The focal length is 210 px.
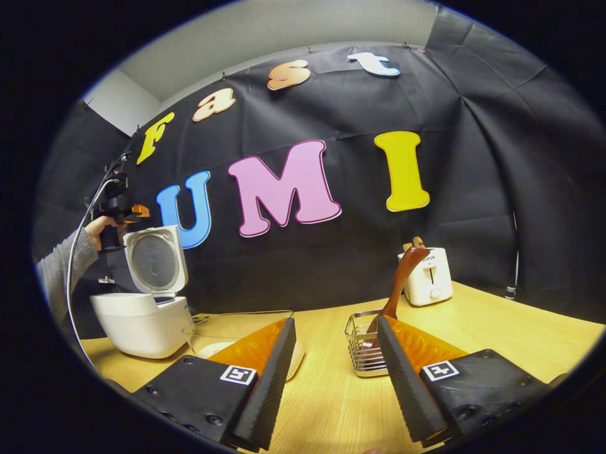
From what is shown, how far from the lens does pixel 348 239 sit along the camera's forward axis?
2.023 ft

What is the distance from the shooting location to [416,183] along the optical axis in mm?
558

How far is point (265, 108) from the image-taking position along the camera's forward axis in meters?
0.68

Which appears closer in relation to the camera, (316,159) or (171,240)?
(171,240)

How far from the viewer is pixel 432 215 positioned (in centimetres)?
56.0

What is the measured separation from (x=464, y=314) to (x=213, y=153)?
0.99 meters

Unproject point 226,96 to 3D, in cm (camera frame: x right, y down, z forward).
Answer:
(-39.7, -71.8, 73.4)

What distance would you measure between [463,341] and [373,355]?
17.3 centimetres

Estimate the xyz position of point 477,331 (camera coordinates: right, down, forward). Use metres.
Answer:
(0.304, 0.214, 0.209)

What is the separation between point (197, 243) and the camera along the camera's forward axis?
70.5 centimetres

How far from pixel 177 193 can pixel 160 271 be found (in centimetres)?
38.0

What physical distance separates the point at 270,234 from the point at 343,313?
37.2 centimetres

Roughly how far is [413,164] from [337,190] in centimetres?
27.6

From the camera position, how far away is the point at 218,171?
697 mm

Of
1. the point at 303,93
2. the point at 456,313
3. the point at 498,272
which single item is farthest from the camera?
the point at 303,93

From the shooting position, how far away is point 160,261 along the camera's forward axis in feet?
1.67

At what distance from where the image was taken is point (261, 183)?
2.151 ft

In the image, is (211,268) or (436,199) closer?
(436,199)

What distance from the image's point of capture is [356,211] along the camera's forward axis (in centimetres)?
60.1

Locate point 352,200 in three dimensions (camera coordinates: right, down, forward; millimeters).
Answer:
(152, -93, 602)

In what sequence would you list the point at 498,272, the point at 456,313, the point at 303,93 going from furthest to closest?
the point at 303,93 > the point at 498,272 > the point at 456,313

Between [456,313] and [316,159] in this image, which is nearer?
[456,313]

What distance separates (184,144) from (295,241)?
0.73m
